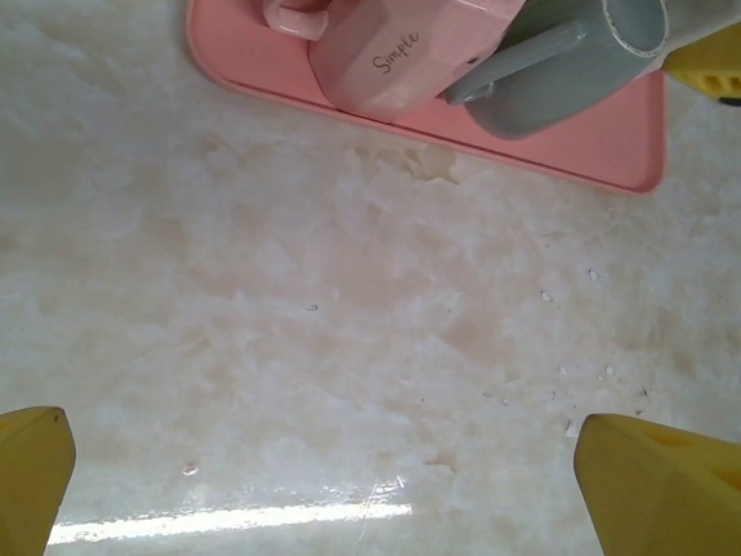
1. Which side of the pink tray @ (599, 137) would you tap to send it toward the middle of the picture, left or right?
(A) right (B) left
A
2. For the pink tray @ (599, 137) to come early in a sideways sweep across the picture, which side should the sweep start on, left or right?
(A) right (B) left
A
